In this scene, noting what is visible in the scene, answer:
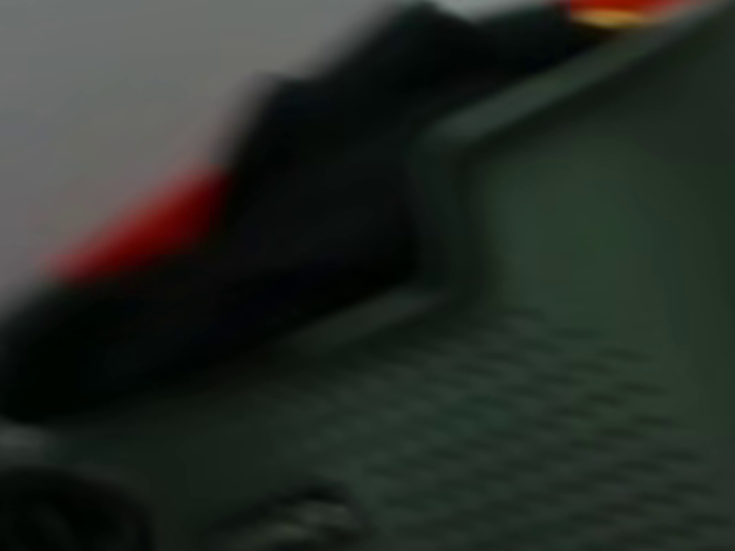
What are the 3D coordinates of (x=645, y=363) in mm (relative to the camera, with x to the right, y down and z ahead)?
(74, 23, 451)

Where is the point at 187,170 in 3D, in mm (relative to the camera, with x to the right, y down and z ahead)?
(-77, -45, 732)

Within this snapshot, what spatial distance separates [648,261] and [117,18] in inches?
13.71

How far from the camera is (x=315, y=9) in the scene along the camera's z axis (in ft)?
2.497

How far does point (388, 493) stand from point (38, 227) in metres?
0.260

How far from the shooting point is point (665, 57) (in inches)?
16.66

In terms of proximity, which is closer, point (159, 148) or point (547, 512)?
point (547, 512)

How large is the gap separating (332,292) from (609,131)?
0.097 m

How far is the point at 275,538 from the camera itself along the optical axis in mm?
527

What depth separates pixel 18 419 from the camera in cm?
54.9

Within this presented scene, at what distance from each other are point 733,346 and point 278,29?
1.187 ft

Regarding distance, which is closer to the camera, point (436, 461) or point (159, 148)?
point (436, 461)

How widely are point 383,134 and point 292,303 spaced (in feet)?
0.188

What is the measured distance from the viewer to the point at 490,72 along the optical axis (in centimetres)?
51.4

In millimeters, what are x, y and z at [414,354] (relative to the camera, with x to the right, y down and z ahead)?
(13, 22, 478)

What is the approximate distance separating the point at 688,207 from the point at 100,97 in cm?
34.8

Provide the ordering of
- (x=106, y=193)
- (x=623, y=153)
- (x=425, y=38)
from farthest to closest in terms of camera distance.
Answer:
(x=106, y=193) > (x=425, y=38) > (x=623, y=153)

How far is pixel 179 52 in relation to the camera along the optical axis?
28.82 inches

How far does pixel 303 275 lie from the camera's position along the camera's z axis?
48.2 cm

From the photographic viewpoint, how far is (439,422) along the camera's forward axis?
19.09 inches

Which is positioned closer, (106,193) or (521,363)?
(521,363)

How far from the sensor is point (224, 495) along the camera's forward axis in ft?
1.735

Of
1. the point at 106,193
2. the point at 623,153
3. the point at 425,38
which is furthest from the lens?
the point at 106,193
